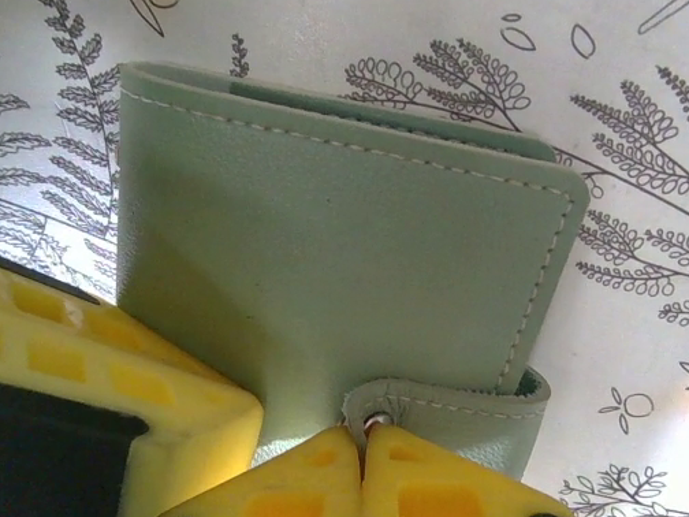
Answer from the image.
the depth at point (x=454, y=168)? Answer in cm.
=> approx. 7.9 cm
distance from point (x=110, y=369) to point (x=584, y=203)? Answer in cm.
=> approx. 7.3 cm
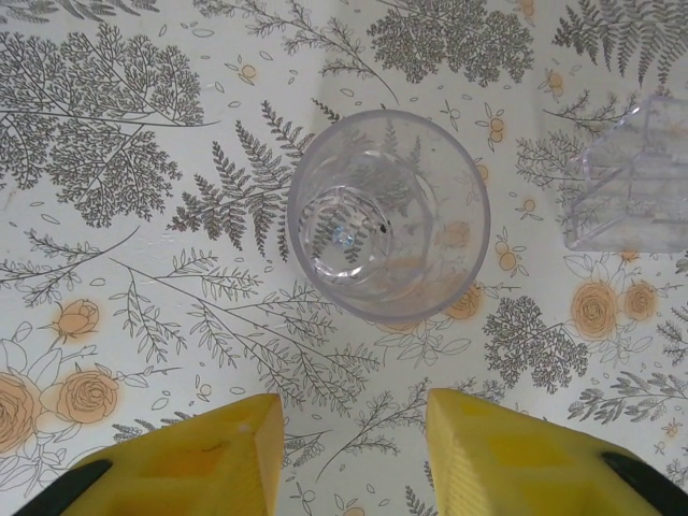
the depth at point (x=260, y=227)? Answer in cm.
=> approx. 23.7 cm
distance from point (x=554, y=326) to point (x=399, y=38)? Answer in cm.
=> approx. 21.7 cm
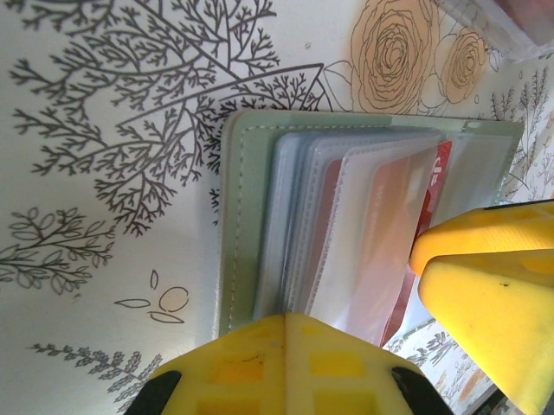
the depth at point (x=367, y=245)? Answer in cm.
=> approx. 10.2 cm
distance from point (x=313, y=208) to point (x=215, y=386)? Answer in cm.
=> approx. 4.3 cm
